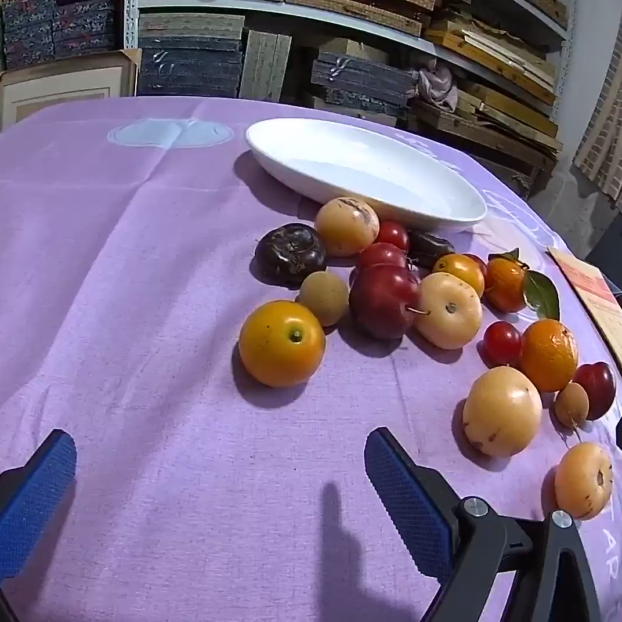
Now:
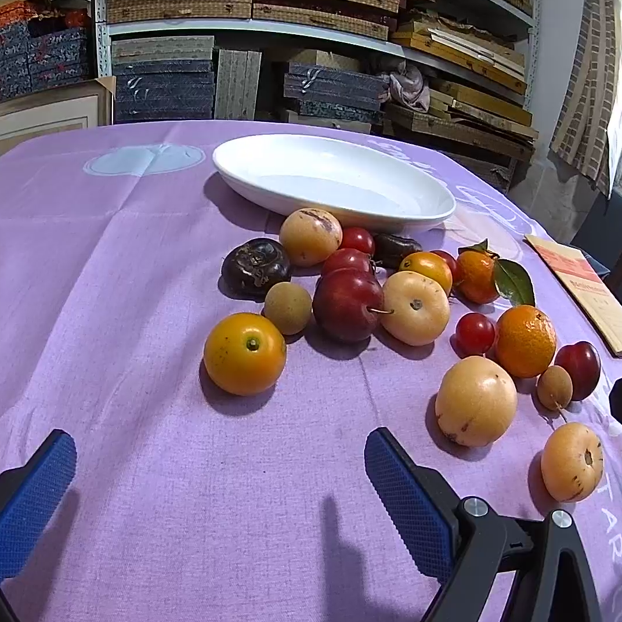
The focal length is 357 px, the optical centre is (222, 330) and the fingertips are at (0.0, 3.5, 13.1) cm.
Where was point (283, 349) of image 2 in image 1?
[322, 342]
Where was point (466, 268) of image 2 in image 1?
[496, 275]
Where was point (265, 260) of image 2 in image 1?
[302, 246]
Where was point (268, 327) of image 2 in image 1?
[310, 318]
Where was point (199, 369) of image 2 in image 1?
[232, 356]
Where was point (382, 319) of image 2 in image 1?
[417, 319]
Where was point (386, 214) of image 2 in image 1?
[421, 212]
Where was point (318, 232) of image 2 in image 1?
[356, 223]
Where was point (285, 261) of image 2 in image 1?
[322, 249]
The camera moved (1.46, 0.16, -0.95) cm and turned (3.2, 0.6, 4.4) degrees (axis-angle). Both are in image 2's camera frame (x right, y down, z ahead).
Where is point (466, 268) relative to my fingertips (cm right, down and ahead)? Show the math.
Match in image 1: (496, 275)
Lens distortion: too large to triangulate
Depth ≈ 21.9 cm
Right of the camera ≈ 18.3 cm
Down from the camera ≈ -4.6 cm
Offset = (right, down, depth) − fingertips = (18.3, -4.6, 21.9) − (0.0, 3.5, 13.1) = (18.3, -8.1, 8.8) cm
Between the fingers? no
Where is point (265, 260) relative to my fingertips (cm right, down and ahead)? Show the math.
Match in image 1: (302, 246)
Lens distortion: small
Without the rotation = (302, 246) rotated by (-3.2, -0.6, -4.4) degrees = (291, 261)
Shift in x = 291 − 265 = 26 px
Pixels from centre = 291 − 222 = 69 px
Depth = (focal length × move right − pixels from centre × move ahead) ÷ shift = (357 × 1.46 − 69 × (-0.95)) ÷ 26 = (521.22 − (-65.55)) ÷ 26 = 586.77 ÷ 26 = 22.6 cm
Right of the camera = (x − centre x) × depth ÷ focal length = (265 − 222) × 22.6 ÷ 357 = 2.7 cm
Down from the camera = (y − centre y) × depth ÷ focal length = (260 − 330) × 22.6 ÷ 357 = -4.4 cm
Offset = (right, down, depth) − fingertips = (2.7, -4.4, 22.6) − (0.0, 3.5, 13.1) = (2.7, -7.9, 9.5) cm
Between the fingers? no
